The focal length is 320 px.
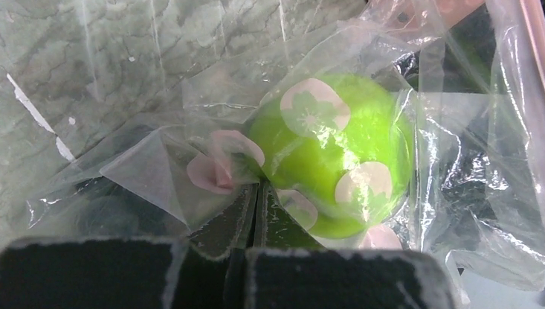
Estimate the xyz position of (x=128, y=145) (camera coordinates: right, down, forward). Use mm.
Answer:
(-64, -4, 142)

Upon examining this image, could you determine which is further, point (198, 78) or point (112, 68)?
point (198, 78)

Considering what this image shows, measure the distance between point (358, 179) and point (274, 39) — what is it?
0.103 m

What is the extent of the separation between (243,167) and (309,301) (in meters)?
0.113

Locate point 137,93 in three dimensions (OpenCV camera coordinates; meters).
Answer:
(-0.061, -0.027, 0.144)

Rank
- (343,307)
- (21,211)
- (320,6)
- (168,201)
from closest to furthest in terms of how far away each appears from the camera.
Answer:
1. (343,307)
2. (21,211)
3. (168,201)
4. (320,6)

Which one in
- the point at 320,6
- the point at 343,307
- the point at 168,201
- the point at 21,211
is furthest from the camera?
the point at 320,6

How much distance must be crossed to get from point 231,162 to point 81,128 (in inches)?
2.50

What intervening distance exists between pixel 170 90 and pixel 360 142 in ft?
0.299

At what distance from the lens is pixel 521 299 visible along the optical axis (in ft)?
1.636

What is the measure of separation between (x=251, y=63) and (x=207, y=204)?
8.0 cm

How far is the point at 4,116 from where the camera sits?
117 millimetres

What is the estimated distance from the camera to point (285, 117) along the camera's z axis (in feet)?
0.431

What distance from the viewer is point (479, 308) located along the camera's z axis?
39.6 cm

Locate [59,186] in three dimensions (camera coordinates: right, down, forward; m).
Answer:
(-0.086, 0.013, 0.128)

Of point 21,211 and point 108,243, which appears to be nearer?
point 108,243

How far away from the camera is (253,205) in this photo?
109 millimetres

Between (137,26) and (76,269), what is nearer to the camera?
(76,269)

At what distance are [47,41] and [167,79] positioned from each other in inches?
1.88

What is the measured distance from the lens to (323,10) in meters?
0.208

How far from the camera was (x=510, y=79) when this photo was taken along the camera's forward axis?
0.382 ft

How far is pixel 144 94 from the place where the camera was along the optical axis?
0.145m

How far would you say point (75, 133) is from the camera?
0.131 meters
